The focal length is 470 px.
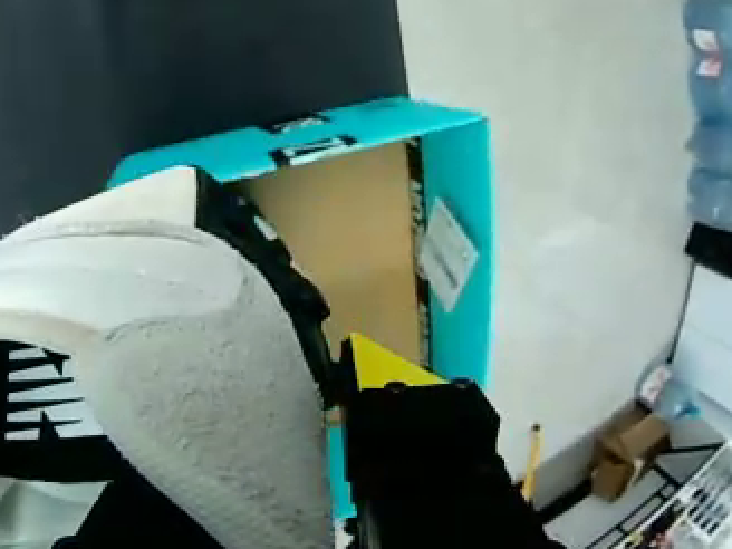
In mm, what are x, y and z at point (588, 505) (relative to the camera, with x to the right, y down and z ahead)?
(1510, 1647, 2701)

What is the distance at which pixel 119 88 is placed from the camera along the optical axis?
0.358 meters

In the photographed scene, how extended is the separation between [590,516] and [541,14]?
2976 millimetres

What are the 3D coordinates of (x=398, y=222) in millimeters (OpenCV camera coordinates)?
(35, -57, 517)

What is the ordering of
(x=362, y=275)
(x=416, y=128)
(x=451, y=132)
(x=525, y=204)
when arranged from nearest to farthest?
(x=416, y=128), (x=451, y=132), (x=362, y=275), (x=525, y=204)

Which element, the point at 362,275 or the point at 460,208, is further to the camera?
the point at 362,275

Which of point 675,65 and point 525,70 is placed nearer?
point 525,70

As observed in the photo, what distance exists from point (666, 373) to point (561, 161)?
1.794 metres

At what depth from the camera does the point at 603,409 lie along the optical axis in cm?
249.0

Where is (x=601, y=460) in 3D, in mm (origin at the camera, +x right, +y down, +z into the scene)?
(1495, 1259, 2597)

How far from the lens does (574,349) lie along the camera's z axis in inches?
82.08

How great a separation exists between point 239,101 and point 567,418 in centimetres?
248.9

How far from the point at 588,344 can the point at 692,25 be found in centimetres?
159.4

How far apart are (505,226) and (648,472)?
2487mm

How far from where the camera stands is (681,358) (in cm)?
252.1

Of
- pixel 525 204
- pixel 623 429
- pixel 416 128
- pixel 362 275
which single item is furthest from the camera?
pixel 623 429

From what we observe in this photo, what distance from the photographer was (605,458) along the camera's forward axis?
2556 mm

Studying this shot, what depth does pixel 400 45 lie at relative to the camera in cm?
44.1

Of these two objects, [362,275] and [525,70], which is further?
[525,70]

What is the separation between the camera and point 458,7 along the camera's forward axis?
1222 millimetres

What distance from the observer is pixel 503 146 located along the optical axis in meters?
1.471

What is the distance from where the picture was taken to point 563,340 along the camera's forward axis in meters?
2.017

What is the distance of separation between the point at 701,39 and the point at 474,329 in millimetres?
2151
